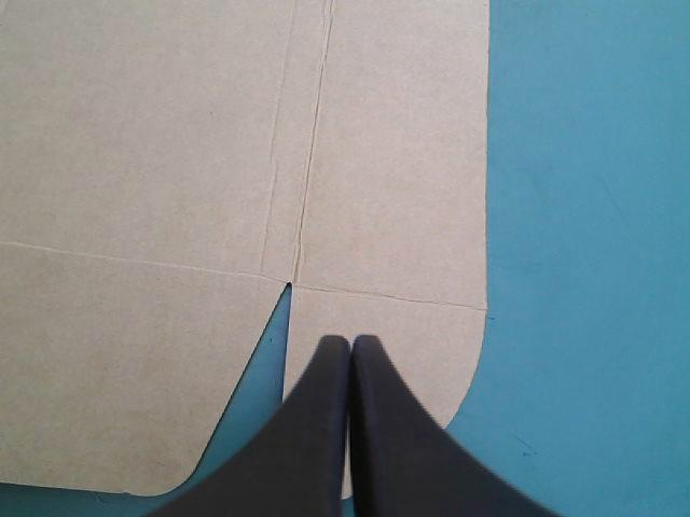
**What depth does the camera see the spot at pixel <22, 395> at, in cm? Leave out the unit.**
23.3

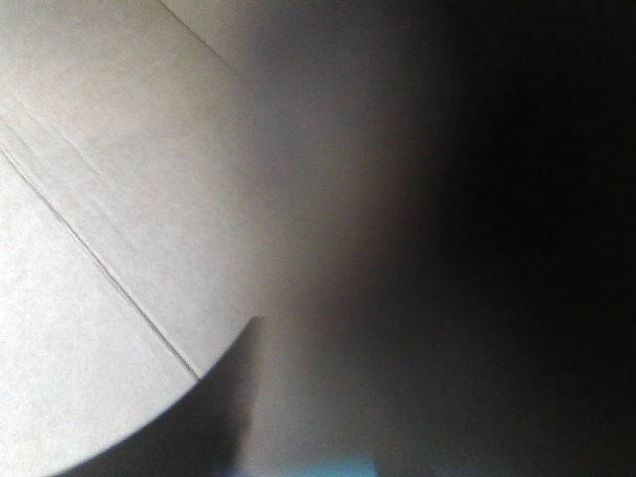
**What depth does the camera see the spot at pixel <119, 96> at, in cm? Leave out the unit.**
21.2

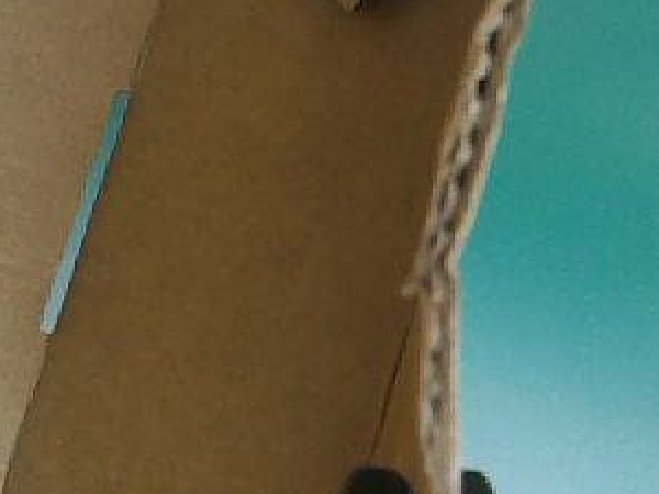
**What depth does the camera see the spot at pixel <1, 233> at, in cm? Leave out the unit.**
26.1

